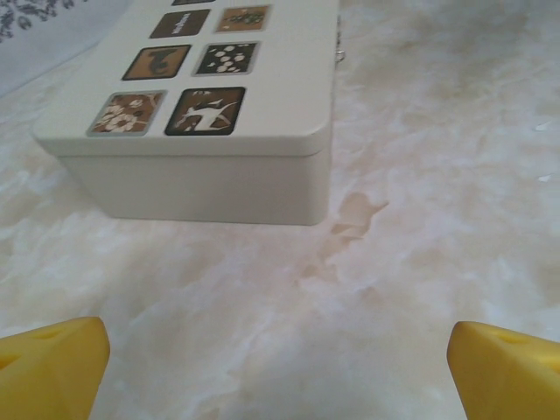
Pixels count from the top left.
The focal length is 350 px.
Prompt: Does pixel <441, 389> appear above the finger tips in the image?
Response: nope

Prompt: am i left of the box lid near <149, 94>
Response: nope

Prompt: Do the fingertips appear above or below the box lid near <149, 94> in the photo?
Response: below

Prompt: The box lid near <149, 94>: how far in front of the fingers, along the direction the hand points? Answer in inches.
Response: 5.7 in

